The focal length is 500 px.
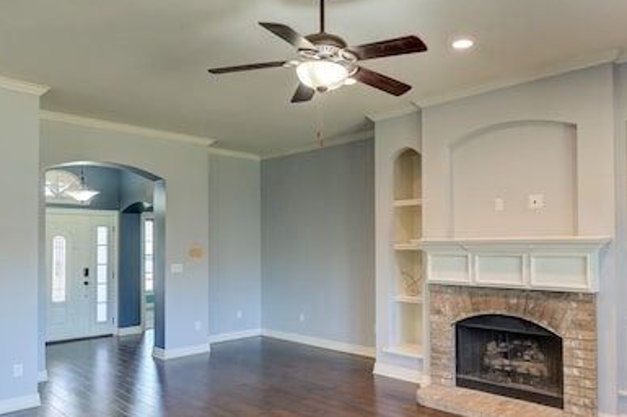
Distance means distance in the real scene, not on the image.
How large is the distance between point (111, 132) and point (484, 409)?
5.49 m

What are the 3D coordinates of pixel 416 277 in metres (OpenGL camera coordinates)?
(1.31, -0.88, -6.15)

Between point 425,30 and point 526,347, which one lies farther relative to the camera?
point 526,347

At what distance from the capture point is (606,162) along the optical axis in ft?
13.4

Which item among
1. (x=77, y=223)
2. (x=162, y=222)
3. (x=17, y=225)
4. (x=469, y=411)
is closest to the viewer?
(x=469, y=411)

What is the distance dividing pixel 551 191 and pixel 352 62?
260 centimetres

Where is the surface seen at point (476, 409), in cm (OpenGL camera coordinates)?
(147, -181, -428)

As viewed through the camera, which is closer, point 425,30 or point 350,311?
point 425,30

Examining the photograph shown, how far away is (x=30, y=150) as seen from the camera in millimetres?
5179

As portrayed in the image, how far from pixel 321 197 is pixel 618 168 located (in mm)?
4480

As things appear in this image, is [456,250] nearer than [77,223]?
Yes

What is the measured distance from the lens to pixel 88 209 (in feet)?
29.9

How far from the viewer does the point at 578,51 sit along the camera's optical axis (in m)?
4.04

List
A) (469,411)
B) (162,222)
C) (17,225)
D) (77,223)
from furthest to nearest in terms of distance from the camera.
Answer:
1. (77,223)
2. (162,222)
3. (17,225)
4. (469,411)

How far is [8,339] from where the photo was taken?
4.93 meters

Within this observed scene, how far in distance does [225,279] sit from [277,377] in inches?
109

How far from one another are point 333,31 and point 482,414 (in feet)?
11.3

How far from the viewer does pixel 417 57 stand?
13.9 ft

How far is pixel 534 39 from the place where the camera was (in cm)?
385

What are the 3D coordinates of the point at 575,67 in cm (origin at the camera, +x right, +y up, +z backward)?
(230, 123, -425)

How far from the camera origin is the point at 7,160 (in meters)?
5.03

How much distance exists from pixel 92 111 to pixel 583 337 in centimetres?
573

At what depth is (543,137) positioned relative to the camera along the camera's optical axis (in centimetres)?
461
